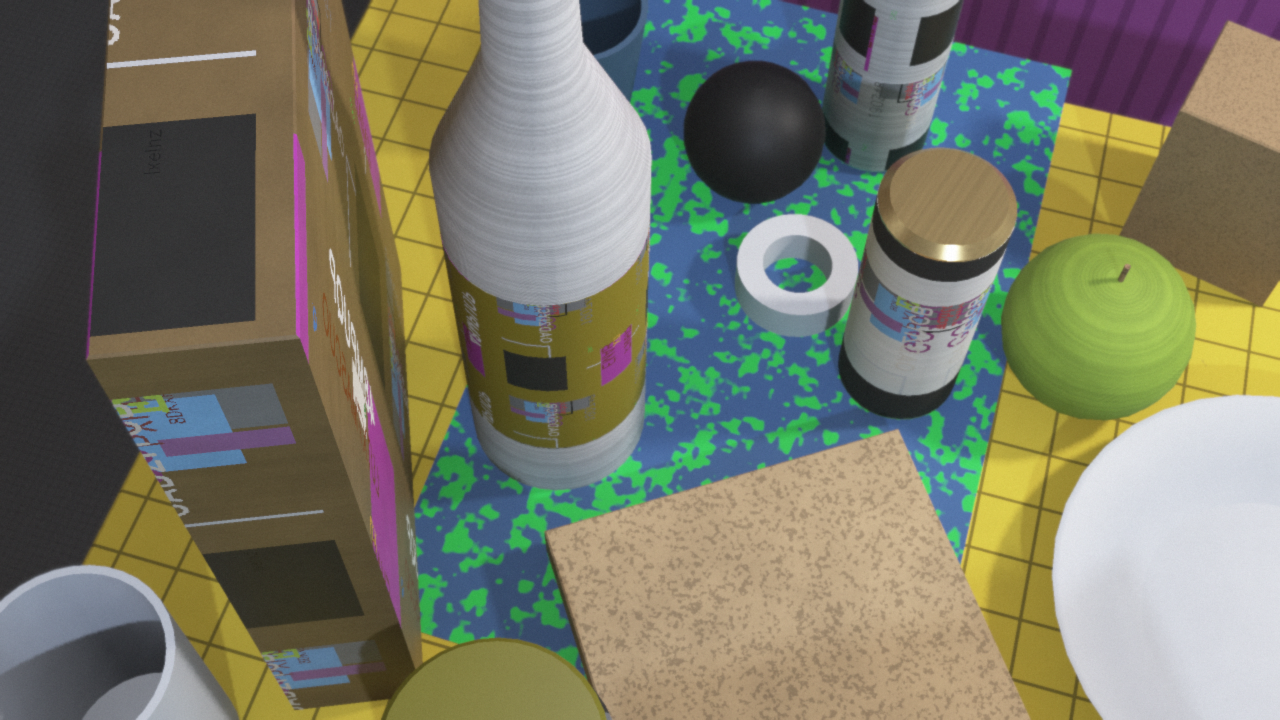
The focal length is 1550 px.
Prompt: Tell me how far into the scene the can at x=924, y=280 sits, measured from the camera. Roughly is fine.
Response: 59 cm.

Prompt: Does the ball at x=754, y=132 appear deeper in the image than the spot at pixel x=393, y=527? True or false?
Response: True.

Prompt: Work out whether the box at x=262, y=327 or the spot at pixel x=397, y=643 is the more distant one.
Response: The spot at pixel x=397, y=643.

